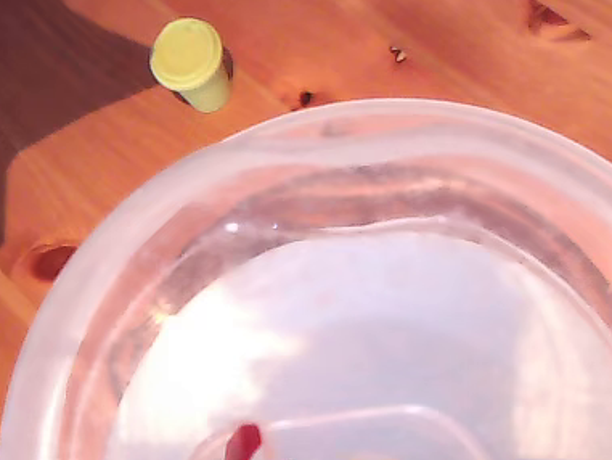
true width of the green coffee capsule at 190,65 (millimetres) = 36
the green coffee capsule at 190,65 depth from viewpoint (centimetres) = 30
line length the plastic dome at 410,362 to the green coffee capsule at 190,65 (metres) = 0.17
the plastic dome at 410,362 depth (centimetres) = 20
